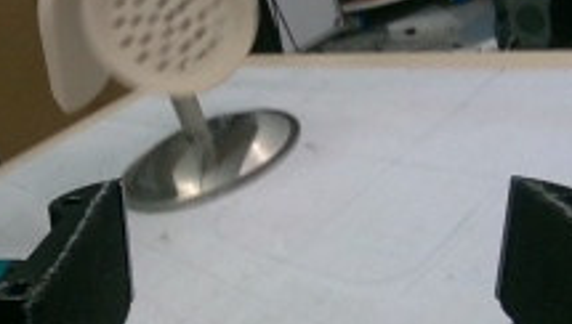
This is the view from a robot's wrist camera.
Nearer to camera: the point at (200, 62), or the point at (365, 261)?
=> The point at (365, 261) is in front.
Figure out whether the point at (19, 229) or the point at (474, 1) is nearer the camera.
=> The closer one is the point at (19, 229).
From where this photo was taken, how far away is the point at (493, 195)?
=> I'd estimate 28.9 centimetres.
